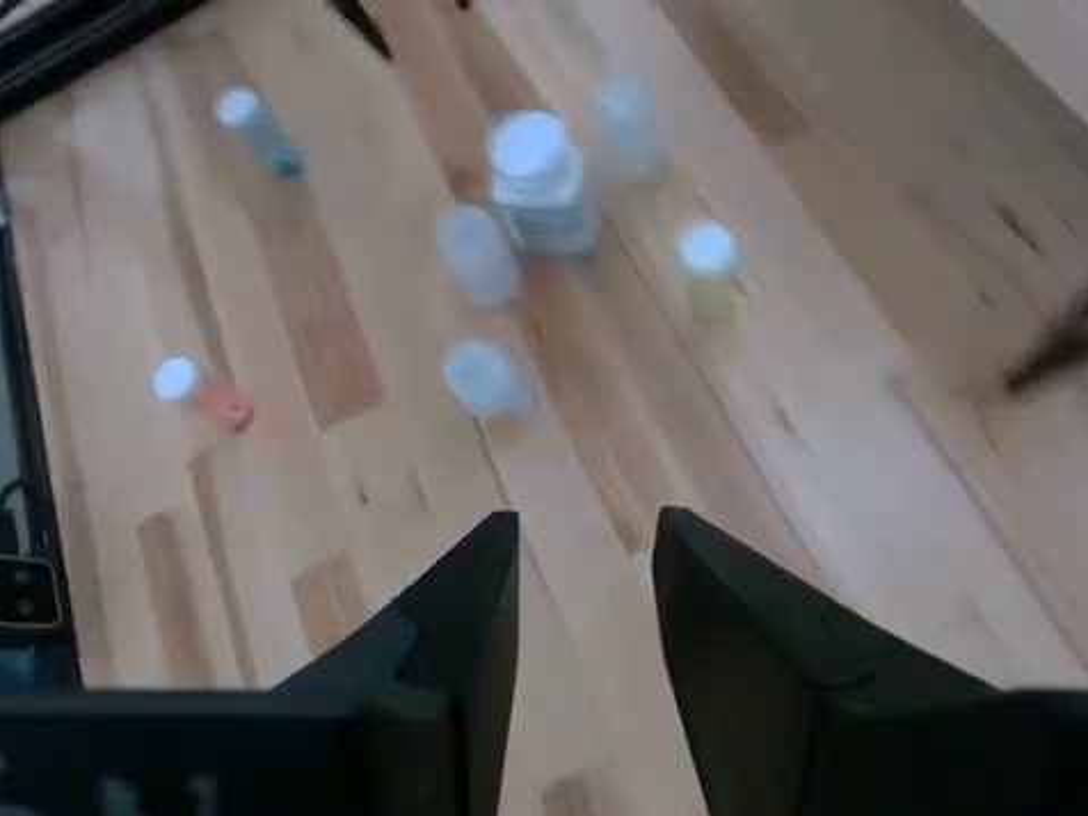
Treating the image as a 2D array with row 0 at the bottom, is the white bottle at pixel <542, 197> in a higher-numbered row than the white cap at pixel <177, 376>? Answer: yes
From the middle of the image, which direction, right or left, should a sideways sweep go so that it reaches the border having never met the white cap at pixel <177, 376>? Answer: right
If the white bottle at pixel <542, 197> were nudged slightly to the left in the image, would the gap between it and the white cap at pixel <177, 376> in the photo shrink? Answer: yes
